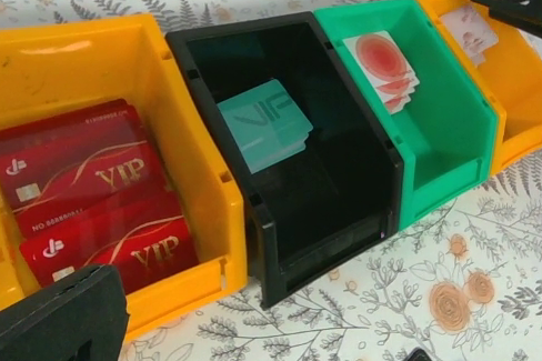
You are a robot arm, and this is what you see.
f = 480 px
Query: How far ahead along the tool axis is the orange bin at x=13, y=77 from the TCP? Round it.
Result: 19 cm
Query: Looking at the image, how far left or right of the fingertips is the orange bin at x=13, y=77? Round it.
Result: 20 cm to the left
Query: Which way is the card at x=468, y=27 from the gripper, left or right?
Result: Right
